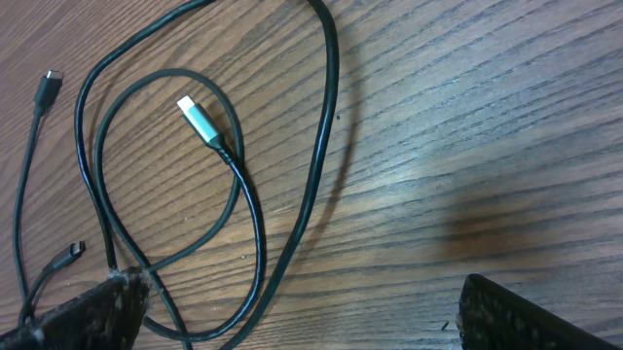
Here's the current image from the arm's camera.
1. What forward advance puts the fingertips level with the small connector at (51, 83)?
17.9 centimeters.
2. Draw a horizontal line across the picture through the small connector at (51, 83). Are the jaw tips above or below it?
Below.
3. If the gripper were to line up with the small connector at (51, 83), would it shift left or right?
Left.
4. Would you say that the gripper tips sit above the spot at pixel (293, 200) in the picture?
No.
